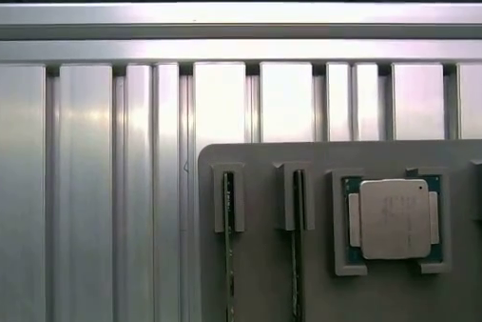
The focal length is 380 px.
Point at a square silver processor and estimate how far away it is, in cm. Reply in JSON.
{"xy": [395, 205], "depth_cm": 20.1}
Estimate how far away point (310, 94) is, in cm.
22.3
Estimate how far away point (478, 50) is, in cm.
22.5
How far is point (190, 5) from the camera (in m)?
0.223
